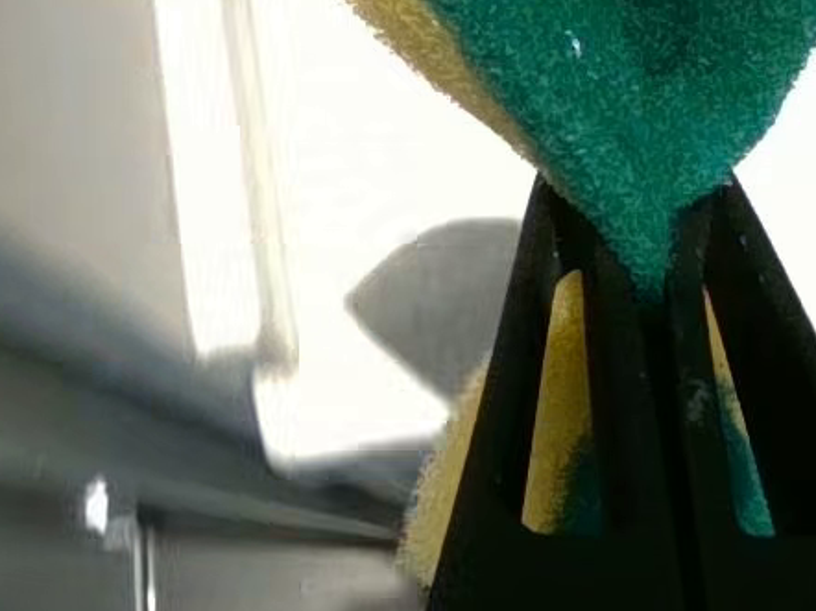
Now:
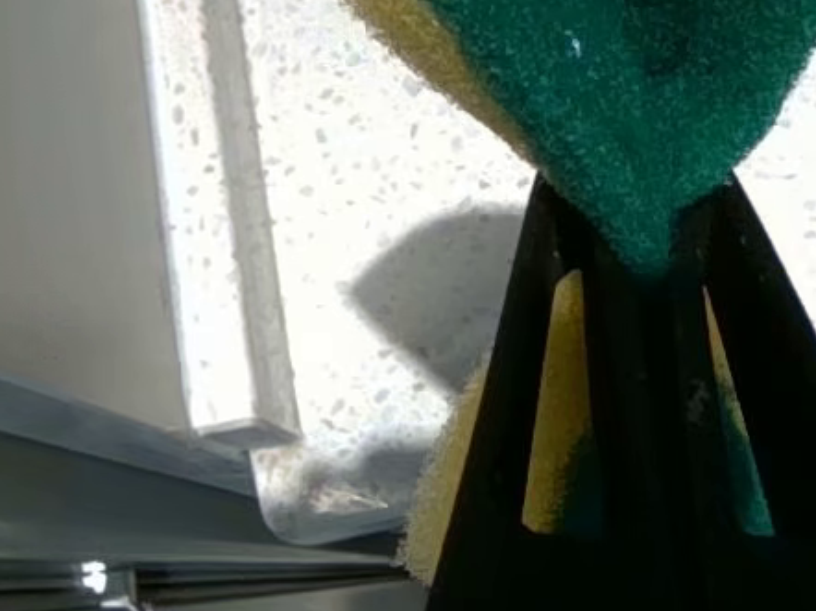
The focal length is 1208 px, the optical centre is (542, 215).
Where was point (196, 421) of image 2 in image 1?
[202, 344]
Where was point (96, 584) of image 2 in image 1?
[101, 513]
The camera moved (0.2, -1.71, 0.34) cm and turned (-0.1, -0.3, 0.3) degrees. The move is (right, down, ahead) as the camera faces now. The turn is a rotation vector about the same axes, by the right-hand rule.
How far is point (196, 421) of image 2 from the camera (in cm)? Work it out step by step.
In image 1: (202, 344)
Lens distortion: small
With the camera's turn undone = (202, 344) rotated by (0.1, 0.3, -0.3) degrees = (210, 343)
Parallax in y = 343 − 421 = -78 px
Pixels from centre = 343 − 215 = 128 px
Depth = (focal length × move down − pixels from centre × move ahead) ÷ parallax = (1208 × (-1.71) − 128 × 0.34) ÷ (-78) = (-2065.68 − 43.52) ÷ (-78) = -2109.2 ÷ (-78) = 27.0 cm
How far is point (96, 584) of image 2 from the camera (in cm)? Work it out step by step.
In image 1: (101, 513)
Lens distortion: small
With the camera's turn undone = (101, 513) rotated by (0.1, 0.3, -0.3) degrees = (110, 512)
Parallax in y = 512 − 584 = -72 px
Pixels from centre = 512 − 215 = 297 px
Depth = (focal length × move down − pixels from centre × move ahead) ÷ parallax = (1208 × (-1.71) − 297 × 0.34) ÷ (-72) = (-2065.68 − 100.98) ÷ (-72) = -2166.66 ÷ (-72) = 30.1 cm
